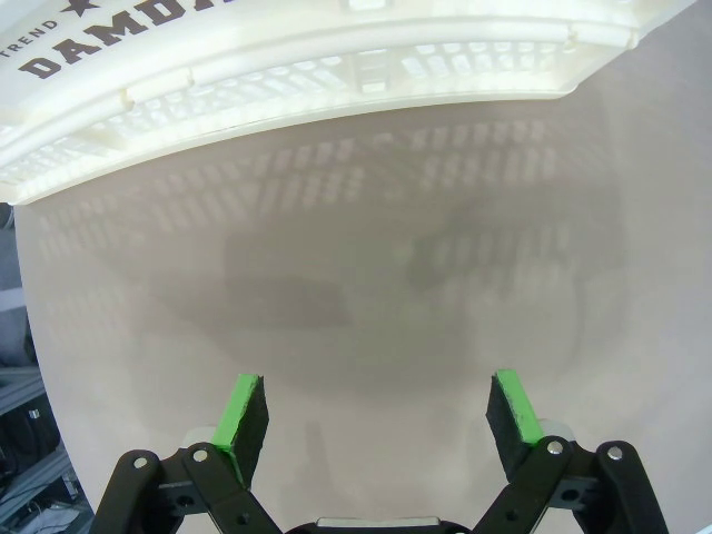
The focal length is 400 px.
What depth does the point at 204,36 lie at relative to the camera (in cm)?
10.1

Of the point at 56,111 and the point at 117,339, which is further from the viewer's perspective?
the point at 117,339

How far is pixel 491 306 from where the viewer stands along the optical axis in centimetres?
20.8

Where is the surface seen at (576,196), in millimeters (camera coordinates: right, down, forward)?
(123, -43, 198)

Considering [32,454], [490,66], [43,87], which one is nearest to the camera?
[43,87]

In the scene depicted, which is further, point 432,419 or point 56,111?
point 432,419

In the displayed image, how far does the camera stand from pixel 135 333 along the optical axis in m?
0.22

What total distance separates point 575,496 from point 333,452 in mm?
165

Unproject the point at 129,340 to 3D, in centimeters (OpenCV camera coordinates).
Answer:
(-14.1, 4.2, 22.4)

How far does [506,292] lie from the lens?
0.21 metres

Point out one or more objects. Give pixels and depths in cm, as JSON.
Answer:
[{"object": "Shopping basket", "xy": [334, 66], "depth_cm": 14.6}]

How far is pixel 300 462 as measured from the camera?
22.5 centimetres

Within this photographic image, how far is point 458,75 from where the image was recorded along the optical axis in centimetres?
16.7

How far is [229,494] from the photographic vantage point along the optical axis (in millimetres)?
76

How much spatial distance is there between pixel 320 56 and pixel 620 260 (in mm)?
195

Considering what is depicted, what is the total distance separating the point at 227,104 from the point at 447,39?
0.11 metres

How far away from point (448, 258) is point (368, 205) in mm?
50

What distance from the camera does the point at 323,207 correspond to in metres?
0.21
